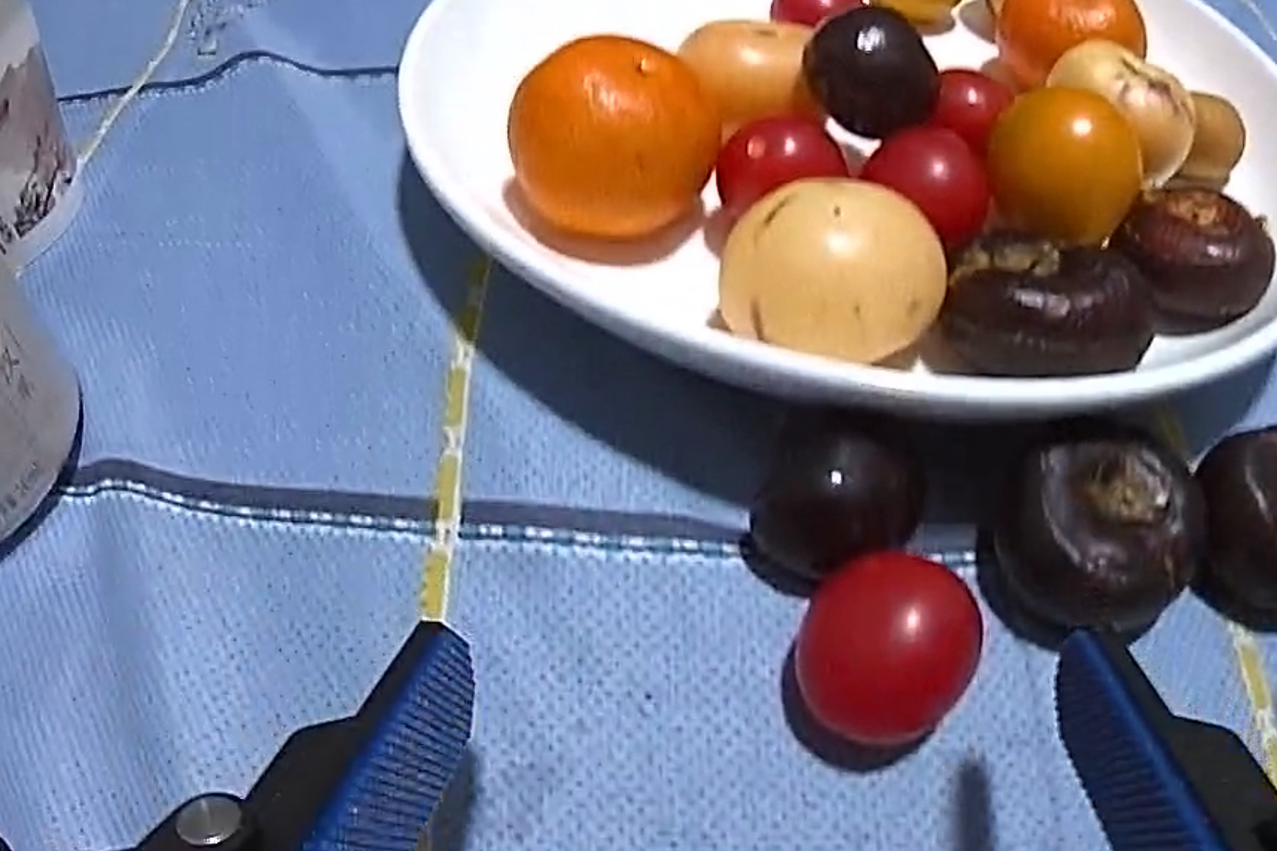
How wide does the dark plum located at (837, 497) measure? Round it.
Looks like 3 cm.
Could you estimate how far the red tomato located at (889, 646) is from the camera? Round it.
The depth is 13 cm.
Point to a white plate, then give the depth in cm.
(539, 17), 25 cm
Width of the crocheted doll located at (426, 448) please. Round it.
The camera can't see the crocheted doll from here.
At which pixel can you see a blue tablecloth, and how far away, in cm?
(182, 612), 15 cm
